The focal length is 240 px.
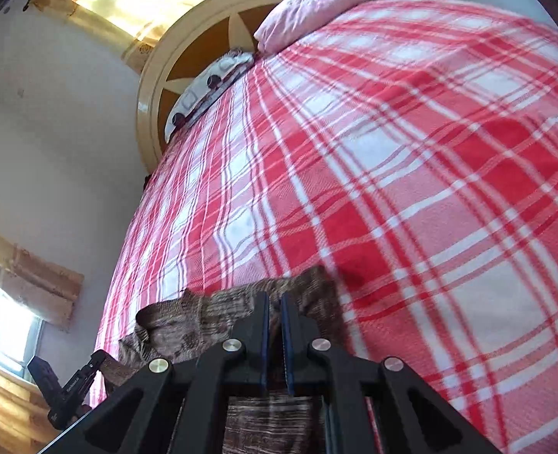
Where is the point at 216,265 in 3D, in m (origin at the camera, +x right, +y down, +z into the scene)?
(-0.072, 0.045, 0.266)

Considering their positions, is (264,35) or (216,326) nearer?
(216,326)

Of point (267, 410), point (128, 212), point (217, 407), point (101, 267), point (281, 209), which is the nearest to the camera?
point (217, 407)

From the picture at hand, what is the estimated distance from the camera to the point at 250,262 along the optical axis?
8.84 inches

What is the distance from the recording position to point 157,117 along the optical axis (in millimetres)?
1361

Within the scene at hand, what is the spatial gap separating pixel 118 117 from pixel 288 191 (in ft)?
5.899

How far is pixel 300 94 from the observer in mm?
368

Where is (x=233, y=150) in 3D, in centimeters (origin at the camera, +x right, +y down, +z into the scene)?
(-8.7, -14.9, 43.8)

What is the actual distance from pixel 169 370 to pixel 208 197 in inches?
14.34

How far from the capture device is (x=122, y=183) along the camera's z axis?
1736 millimetres

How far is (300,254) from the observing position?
189mm

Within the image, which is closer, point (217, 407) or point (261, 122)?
point (217, 407)

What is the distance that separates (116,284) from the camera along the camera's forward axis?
0.667 metres

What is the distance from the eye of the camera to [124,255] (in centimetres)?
77.9

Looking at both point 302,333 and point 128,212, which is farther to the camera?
point 128,212

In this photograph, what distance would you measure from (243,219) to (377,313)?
0.187 meters

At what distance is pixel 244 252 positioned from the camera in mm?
239

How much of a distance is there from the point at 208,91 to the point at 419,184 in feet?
3.822

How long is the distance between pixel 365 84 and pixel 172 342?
41.3cm

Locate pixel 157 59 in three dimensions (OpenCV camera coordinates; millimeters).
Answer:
(-745, -1058, 1059)

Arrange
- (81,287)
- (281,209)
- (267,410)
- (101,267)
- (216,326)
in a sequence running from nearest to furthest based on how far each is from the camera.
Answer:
(267,410) → (216,326) → (281,209) → (81,287) → (101,267)

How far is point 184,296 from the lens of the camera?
25.2 centimetres

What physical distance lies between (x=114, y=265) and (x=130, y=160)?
0.852 metres
